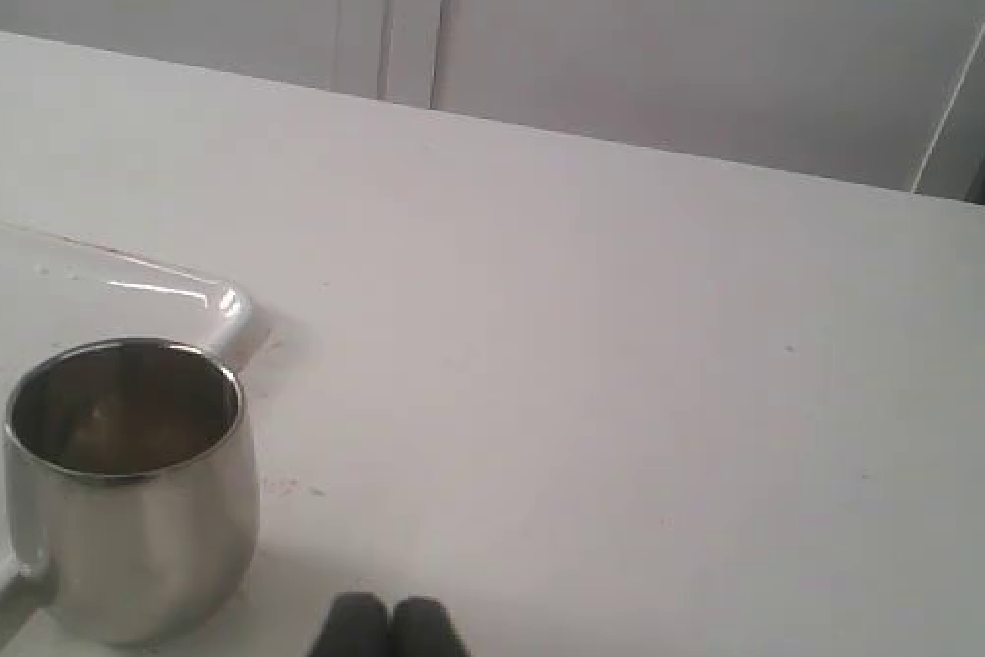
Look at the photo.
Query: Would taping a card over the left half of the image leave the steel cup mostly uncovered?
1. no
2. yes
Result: 1
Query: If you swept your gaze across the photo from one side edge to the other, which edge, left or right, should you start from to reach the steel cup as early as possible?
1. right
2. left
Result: 2
